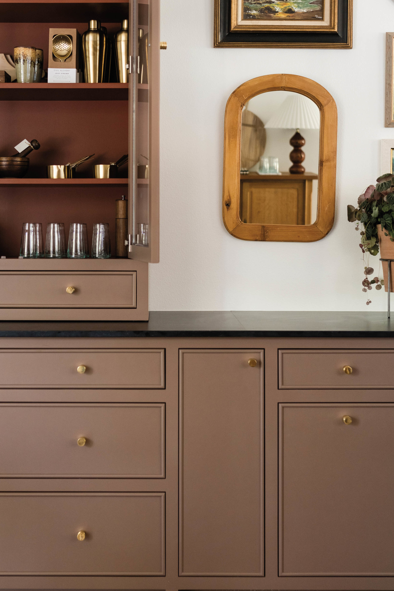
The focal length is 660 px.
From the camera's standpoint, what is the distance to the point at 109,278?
2.40 m

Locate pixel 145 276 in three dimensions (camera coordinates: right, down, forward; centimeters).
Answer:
(-19, -7, 241)

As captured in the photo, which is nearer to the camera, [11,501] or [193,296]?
[11,501]

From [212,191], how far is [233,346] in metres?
0.78

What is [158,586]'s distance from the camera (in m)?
2.38

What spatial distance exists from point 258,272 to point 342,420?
2.43 ft

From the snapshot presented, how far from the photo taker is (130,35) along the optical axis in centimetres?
232

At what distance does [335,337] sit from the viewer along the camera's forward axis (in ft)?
7.74

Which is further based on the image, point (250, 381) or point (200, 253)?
point (200, 253)

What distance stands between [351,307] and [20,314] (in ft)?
4.60

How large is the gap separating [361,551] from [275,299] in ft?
3.27

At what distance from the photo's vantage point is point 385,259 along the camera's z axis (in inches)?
105

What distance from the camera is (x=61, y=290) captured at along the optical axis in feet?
7.84

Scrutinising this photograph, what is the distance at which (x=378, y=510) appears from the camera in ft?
7.95

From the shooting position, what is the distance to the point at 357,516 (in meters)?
2.42

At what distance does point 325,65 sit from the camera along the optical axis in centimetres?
278

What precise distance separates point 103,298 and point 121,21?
3.84ft

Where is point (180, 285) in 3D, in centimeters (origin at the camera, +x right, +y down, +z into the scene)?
(-7, -5, 283)

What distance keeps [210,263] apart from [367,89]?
1.01m

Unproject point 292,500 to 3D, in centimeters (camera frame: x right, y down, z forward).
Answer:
(32, 70, 240)
